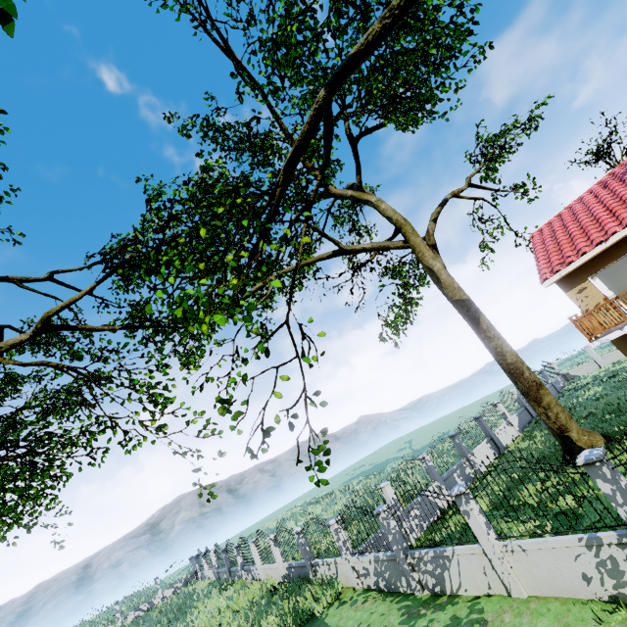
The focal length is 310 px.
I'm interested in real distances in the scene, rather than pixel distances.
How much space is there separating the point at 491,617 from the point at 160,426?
33.7ft

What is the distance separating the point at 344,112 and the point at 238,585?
29432 mm

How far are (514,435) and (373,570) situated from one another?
50.2 ft

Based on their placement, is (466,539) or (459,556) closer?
(459,556)

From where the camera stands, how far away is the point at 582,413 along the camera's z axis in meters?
17.8

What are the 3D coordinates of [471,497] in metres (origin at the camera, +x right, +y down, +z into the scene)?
(3.97, 4.61, 7.87)

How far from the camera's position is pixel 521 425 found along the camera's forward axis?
22.0 meters

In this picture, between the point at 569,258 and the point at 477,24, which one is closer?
the point at 477,24

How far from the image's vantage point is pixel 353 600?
35.4 ft

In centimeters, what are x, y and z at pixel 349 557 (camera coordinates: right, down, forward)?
(134, 913, 1171)

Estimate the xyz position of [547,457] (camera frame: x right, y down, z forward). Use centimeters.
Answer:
(1128, 693, 1514)

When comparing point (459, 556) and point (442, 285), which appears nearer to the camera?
point (459, 556)

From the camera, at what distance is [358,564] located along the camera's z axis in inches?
450

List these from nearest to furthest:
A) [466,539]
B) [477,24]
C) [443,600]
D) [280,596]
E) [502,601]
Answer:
[502,601], [443,600], [477,24], [466,539], [280,596]

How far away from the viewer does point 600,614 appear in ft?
18.3

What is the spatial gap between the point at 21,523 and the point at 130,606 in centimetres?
3158

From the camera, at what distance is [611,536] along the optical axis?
5734 mm

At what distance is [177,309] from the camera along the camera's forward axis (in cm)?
344

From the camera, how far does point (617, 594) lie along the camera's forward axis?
19.0 ft

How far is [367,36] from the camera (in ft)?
14.9

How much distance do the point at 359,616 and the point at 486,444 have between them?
43.7ft

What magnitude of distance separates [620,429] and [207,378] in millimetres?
18001

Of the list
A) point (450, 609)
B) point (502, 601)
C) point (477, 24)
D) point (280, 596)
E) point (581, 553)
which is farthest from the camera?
point (280, 596)
